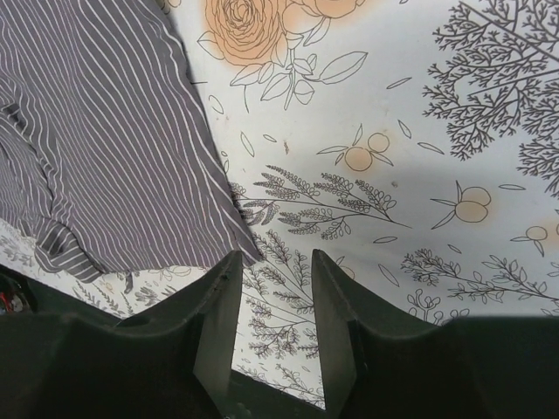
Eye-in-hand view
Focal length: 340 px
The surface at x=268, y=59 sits 14 centimeters from the camera.
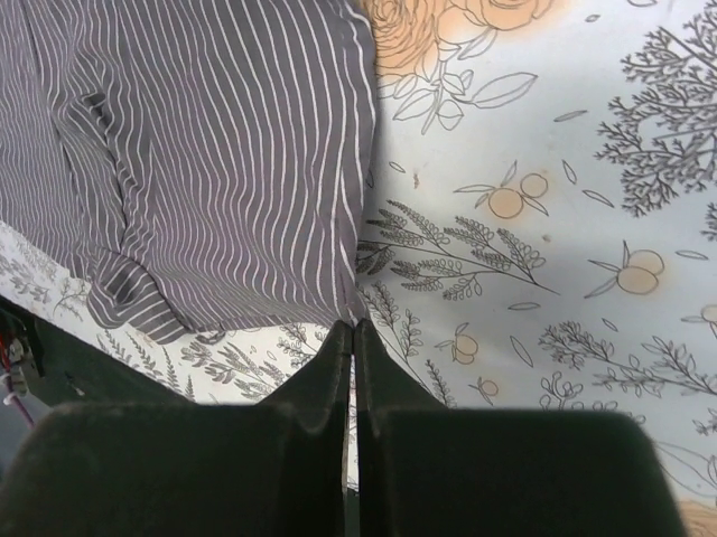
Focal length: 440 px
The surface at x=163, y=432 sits 3 centimeters from the camera.
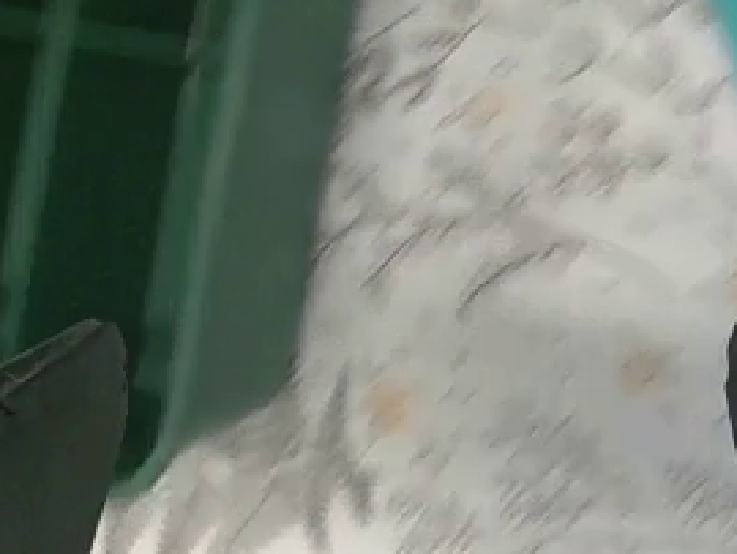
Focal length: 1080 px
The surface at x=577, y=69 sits 31 centimeters from the camera.
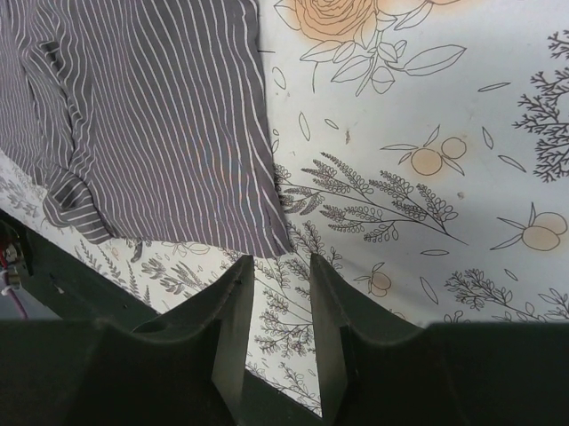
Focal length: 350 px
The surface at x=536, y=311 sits 13 centimeters from the camera.
